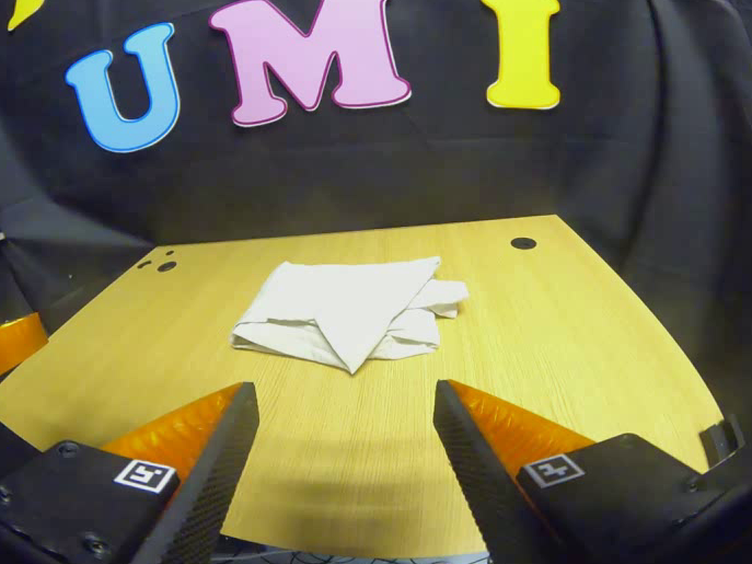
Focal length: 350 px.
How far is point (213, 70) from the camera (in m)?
0.611
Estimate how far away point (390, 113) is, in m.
0.652
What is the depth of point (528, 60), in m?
0.540
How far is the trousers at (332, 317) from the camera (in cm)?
54.5
